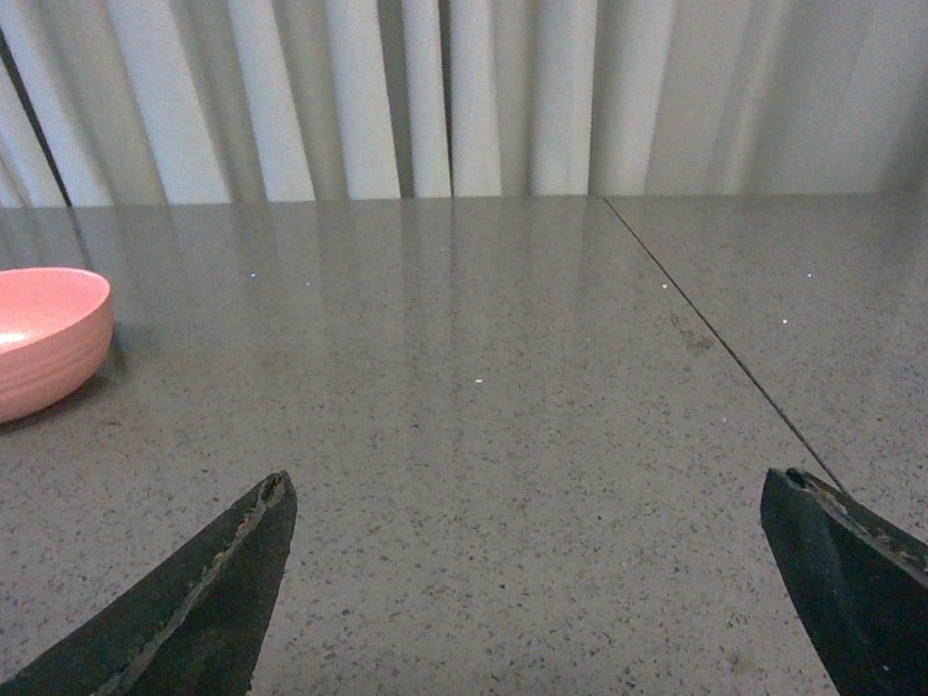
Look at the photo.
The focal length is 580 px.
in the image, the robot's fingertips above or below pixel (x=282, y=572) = above
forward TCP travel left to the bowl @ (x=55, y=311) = 10.5 inches
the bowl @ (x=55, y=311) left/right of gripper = left
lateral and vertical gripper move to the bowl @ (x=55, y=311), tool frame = 11.0 inches left; 3.7 inches down
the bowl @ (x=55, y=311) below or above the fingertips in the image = above
